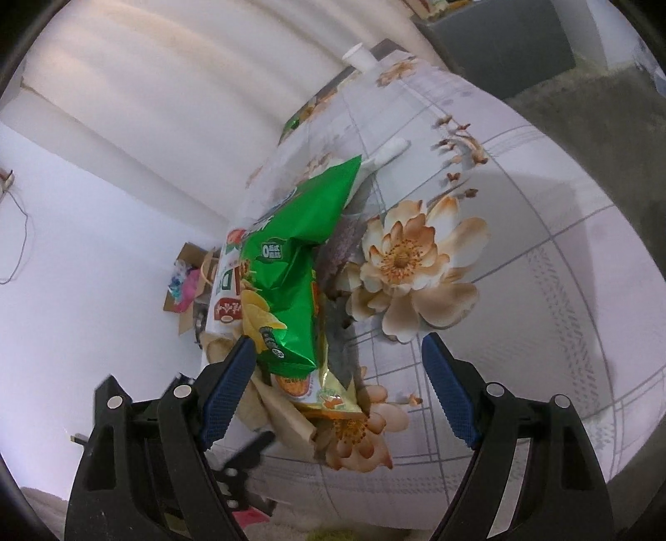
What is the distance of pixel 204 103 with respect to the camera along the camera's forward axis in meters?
0.786

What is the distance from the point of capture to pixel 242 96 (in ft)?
2.615

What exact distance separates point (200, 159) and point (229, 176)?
0.177m

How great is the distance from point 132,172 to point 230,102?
1.949ft

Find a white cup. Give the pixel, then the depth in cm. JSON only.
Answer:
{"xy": [360, 58], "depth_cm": 47.7}

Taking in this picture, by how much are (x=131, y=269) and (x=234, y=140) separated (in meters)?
0.822

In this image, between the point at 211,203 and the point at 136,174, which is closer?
the point at 136,174

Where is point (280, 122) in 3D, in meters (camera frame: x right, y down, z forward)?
(-0.247, -0.624, 0.912)

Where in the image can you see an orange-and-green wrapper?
(329,389)

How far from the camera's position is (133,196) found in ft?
2.783

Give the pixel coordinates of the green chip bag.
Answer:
(300, 266)

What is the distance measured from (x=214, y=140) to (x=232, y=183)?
0.241 meters

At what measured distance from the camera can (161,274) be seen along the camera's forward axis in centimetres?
111.9

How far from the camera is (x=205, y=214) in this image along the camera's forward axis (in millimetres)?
1176

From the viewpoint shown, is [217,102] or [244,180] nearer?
[217,102]

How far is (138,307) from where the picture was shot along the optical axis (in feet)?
3.192

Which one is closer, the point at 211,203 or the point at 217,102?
the point at 217,102

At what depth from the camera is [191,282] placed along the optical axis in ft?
3.560

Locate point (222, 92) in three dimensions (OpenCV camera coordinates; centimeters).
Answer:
(-47.5, -73.3, 76.3)

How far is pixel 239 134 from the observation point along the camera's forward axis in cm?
92.8

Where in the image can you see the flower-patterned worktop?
(520, 258)
